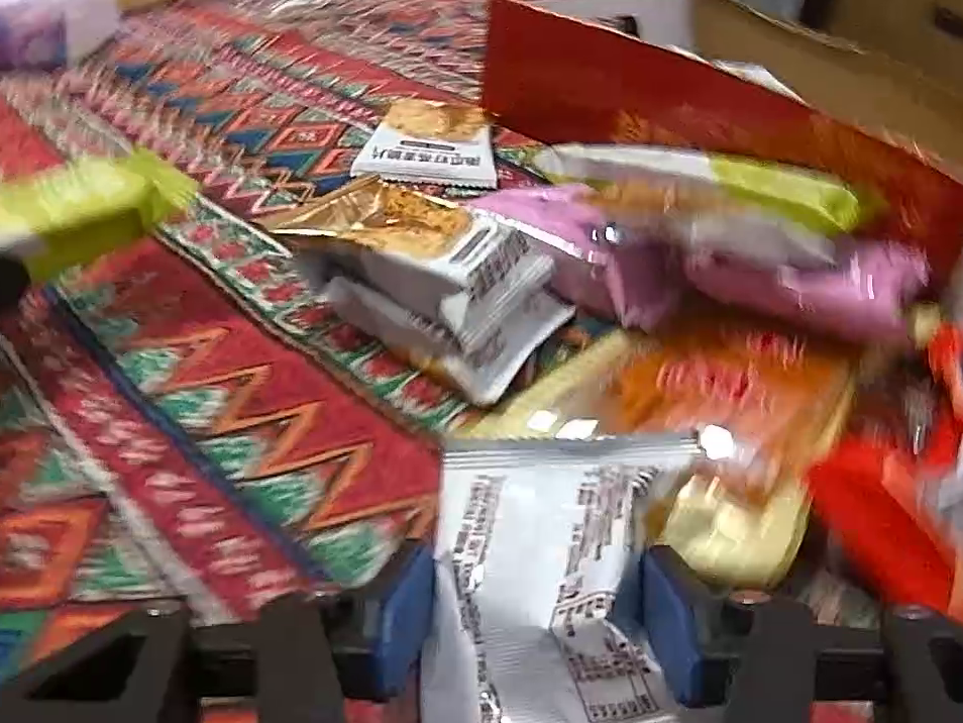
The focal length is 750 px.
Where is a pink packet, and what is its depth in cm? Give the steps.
Position in the image: (616, 274)
Endpoints: (550, 287), (603, 213)
Size in the image = √((603 - 550)² + (287 - 213)²) = 91 px
True size ≈ 3.1 cm
Depth = focal length · true size / size in the image = 750 · 3.1 / 91 = 25.5 cm
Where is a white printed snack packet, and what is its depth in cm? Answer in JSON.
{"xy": [532, 680], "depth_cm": 12.5}
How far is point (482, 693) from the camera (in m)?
0.12
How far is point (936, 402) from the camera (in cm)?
23.0
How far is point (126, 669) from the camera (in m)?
0.08
